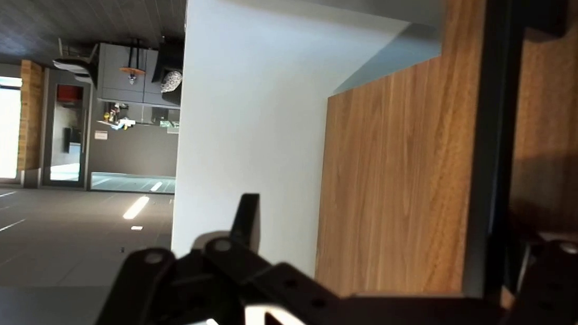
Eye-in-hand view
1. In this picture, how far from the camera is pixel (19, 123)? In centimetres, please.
687.4 centimetres
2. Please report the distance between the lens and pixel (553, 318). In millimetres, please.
78 millimetres
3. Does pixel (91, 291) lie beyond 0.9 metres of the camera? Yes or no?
Yes
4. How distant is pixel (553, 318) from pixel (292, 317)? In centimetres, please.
5.3 centimetres
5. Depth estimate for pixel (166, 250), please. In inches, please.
4.4 inches
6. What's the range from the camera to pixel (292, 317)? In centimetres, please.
8.1 centimetres
